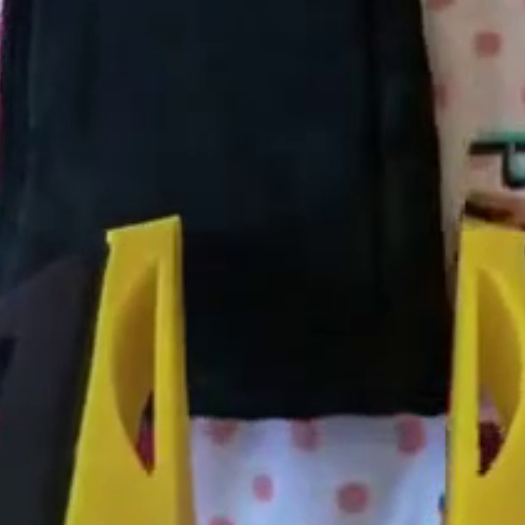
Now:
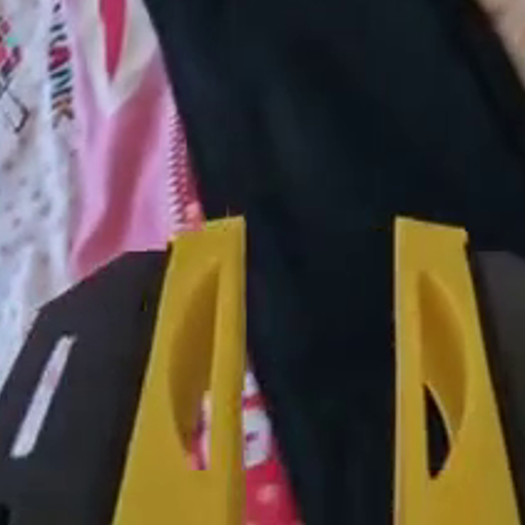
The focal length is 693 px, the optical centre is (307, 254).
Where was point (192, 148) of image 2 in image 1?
[11, 64]
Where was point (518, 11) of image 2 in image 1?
[470, 4]
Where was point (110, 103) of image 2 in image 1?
out of view
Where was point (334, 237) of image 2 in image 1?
hidden
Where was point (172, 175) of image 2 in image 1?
out of view
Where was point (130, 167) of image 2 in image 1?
out of view
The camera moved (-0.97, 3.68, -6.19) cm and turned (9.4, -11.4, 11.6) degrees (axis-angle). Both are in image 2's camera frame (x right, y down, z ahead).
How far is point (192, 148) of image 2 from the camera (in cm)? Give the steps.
In image 1: (11, 64)
Lens distortion: too large to triangulate
Depth by eye ≈ 28.4 cm
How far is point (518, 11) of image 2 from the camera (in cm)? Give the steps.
In image 1: (470, 4)
Lens distortion: too large to triangulate
Depth by eye ≈ 21.5 cm
